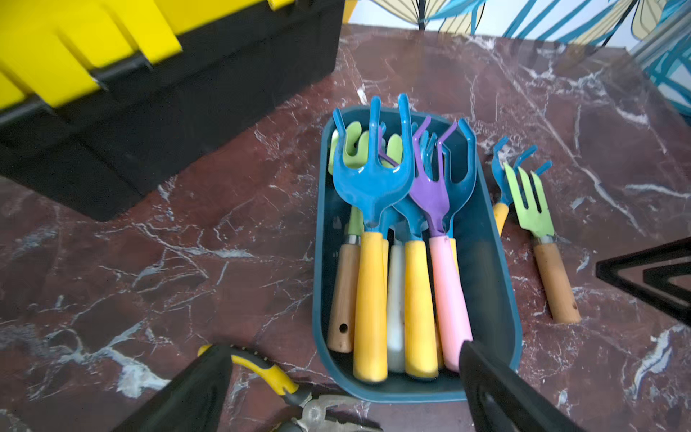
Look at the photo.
What is the lateral distance, with direction, from the gripper tips to the storage box at (x=486, y=284), in cm?

right by 13.0

Would the gripper still be short of the storage box at (x=486, y=284) after advancing 7 cm in the direction it points? (Y/N)

Y

